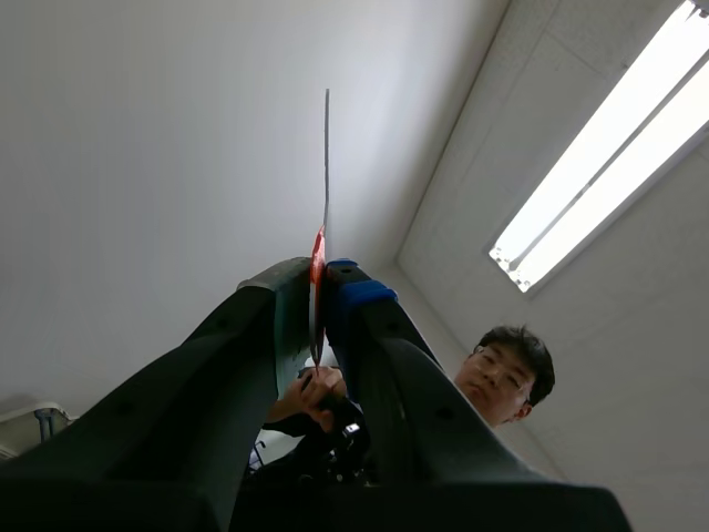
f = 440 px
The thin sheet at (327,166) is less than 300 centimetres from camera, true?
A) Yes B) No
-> A
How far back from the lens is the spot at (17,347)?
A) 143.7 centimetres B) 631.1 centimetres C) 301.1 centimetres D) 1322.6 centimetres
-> A
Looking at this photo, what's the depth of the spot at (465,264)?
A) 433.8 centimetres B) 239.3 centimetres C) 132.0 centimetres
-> B
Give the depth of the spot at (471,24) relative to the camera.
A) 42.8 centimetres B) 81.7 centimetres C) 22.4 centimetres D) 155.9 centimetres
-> D
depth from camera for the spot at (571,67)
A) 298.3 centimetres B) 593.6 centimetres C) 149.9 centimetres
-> C
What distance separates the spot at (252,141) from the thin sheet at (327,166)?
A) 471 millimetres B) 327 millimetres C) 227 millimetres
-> B
